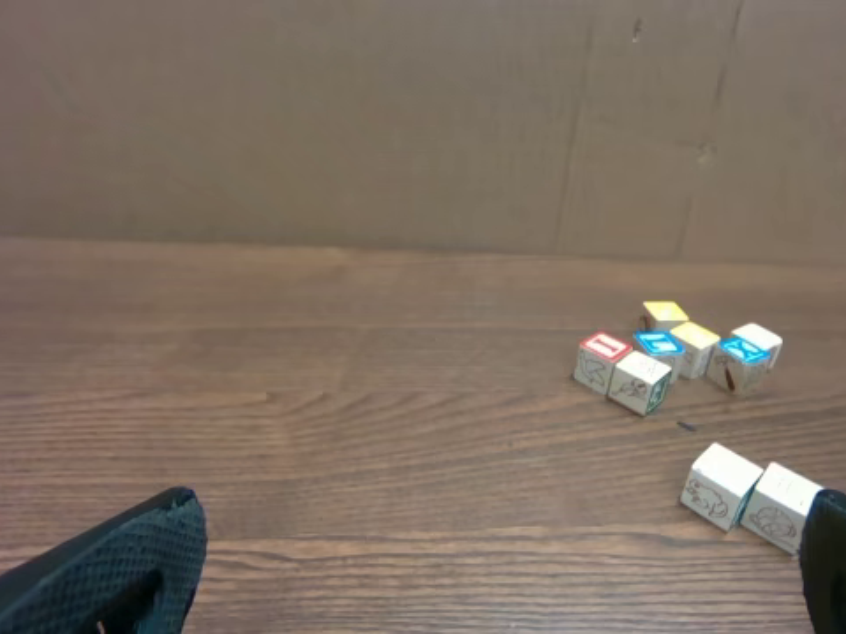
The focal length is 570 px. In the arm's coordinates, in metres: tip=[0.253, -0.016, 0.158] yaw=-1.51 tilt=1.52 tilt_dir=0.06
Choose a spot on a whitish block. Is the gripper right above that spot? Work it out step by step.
Whitish block: pixel (725, 474)
Where the gripper would land: below the picture
Offset right in the picture ≈ 0.142 m
Offset up in the picture ≈ 0.167 m
Picture right, in the arm's axes = (cos(yaw), sin(yaw)) = (cos(-1.51), sin(-1.51)) = (0.061, -0.998)
Picture up, in the arm's axes = (-sin(yaw), cos(yaw)) = (0.998, 0.061)
Move = offset right × picture right + offset up × picture up = 0.142 × (0.061, -0.998) + 0.167 × (0.998, 0.061) = (0.175, -0.132) m
New position = tip + move = (0.253, -0.016) + (0.175, -0.132) = (0.428, -0.148) m
Distance to move = √(0.175² + (-0.132)²) = 0.219 m
Lined up (within 0.02 m)? 0.219 ≥ 0.02, so no
